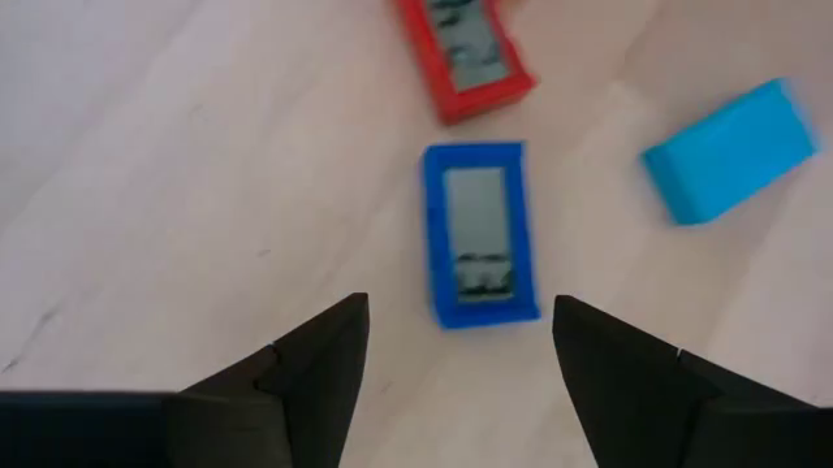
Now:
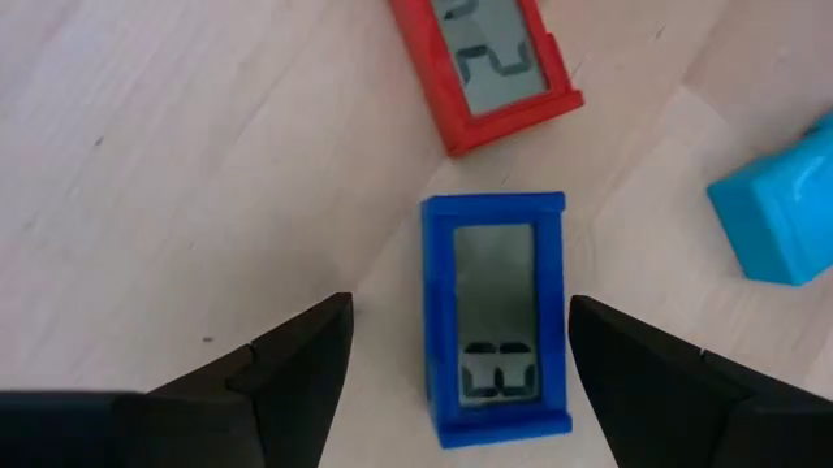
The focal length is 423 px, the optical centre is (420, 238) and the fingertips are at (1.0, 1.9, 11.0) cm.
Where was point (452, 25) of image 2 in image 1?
[443, 32]
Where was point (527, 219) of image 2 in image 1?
[501, 163]
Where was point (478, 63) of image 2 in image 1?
[461, 56]
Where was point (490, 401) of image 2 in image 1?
[476, 294]
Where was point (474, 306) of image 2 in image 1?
[463, 227]
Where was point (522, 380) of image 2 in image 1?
[501, 282]
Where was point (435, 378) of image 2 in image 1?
[436, 280]
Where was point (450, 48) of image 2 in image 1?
[442, 47]
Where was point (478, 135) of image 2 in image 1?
[462, 103]
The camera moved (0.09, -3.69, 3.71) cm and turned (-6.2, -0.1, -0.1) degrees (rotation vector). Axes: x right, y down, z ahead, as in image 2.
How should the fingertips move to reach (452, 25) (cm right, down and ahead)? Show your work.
In image 1: (443, 32)
Lens distortion: small
With the camera's turn undone = (443, 32) rotated by (6.2, 0.1, 0.1) degrees = (446, -28)
Disparity in y = -28 − 25 = -53 px
Pixels from centre = -28 − 238 = -266 px
Depth = (focal length × move down − pixels from centre × move ahead) / disparity = (423 × (-3.69) − (-266) × 3.71) / (-53) = (-1560.87 − (-986.86)) / (-53) = -574.01 / (-53) = 10.8 cm
Right of the camera = (x − centre x) × depth / focal length = (452 − 420) × 10.8 / 423 = 0.8 cm
Down from the camera = (y − centre y) × depth / focal length = (25 − 238) × 10.8 / 423 = -5.4 cm
Offset = (right, down, depth) − fingertips = (0.8, -5.4, 10.8) − (1.0, 1.9, 11.0) = (-0.2, -7.3, -0.2) cm
Would closing now pinch that exact spot? no
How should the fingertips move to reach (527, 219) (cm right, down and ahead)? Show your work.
In image 1: (501, 163)
Lens distortion: small
With the camera's turn undone = (501, 163) rotated by (6.2, 0.1, 0.1) degrees = (504, 115)
Disparity in y = 115 − 219 = -104 px
Pixels from centre = 115 − 238 = -123 px
Depth = (focal length × move down − pixels from centre × move ahead) / disparity = (423 × (-3.69) − (-123) × 3.71) / (-104) = (-1560.87 − (-456.33)) / (-104) = -1104.54 / (-104) = 10.6 cm
Right of the camera = (x − centre x) × depth / focal length = (527 − 420) × 10.6 / 423 = 2.7 cm
Down from the camera = (y − centre y) × depth / focal length = (219 − 238) × 10.6 / 423 = -0.5 cm
Offset = (right, down, depth) − fingertips = (2.7, -0.5, 10.6) − (1.0, 1.9, 11.0) = (1.7, -2.4, -0.4) cm
Would closing now pinch that exact spot? no
